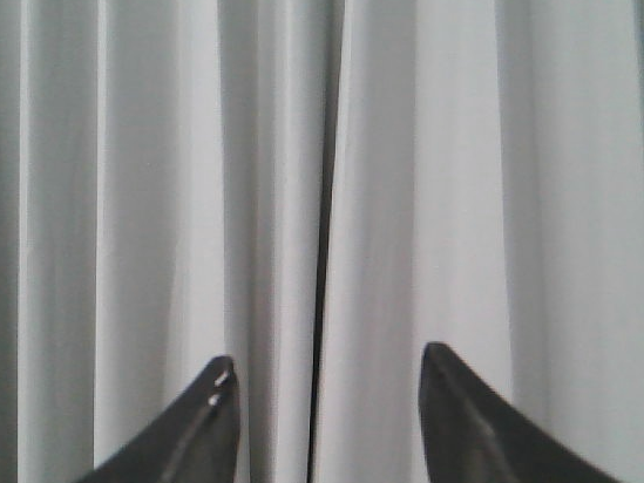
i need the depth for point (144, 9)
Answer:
69.4 centimetres.
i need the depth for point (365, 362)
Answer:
67.7 centimetres.
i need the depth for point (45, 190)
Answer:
68.7 centimetres.
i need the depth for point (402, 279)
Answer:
69.5 centimetres.
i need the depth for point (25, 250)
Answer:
67.7 centimetres.
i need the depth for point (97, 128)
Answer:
70.4 centimetres.
